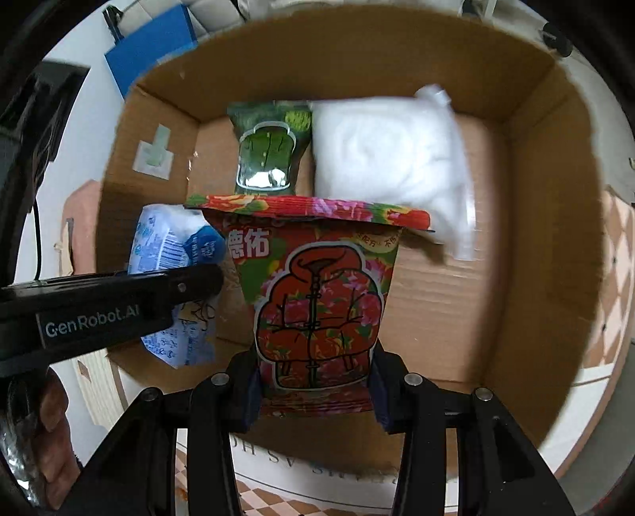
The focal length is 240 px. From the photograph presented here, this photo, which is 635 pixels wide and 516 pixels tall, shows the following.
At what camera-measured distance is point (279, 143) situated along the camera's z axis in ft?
0.553

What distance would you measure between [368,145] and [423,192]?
44 mm

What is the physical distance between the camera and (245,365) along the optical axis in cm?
8.5

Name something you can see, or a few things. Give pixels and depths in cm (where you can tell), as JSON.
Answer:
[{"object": "green pack", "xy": [270, 147], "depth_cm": 16.7}, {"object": "tissue pack", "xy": [171, 246]}, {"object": "red floral wipes pack", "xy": [318, 302], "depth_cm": 8.0}, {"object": "blue board", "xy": [155, 48]}, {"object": "white bag", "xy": [389, 159], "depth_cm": 13.3}]

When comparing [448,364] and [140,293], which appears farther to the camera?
[448,364]

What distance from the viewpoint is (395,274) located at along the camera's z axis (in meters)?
0.196

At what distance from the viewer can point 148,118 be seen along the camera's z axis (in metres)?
0.158

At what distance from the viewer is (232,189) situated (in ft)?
0.739

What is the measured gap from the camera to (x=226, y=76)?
139 millimetres

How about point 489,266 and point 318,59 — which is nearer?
point 318,59

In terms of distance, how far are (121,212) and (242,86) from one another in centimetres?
15.3

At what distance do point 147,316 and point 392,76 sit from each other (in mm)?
205

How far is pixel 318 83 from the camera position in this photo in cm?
15.1

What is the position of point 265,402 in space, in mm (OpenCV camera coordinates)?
(-22, 57, 92)

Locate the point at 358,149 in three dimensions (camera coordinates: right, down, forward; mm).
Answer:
(26, -75, 139)

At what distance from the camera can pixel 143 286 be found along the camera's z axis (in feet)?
0.242

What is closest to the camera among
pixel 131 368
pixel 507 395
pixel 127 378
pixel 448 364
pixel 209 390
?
pixel 209 390

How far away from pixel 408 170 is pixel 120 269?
0.809 ft
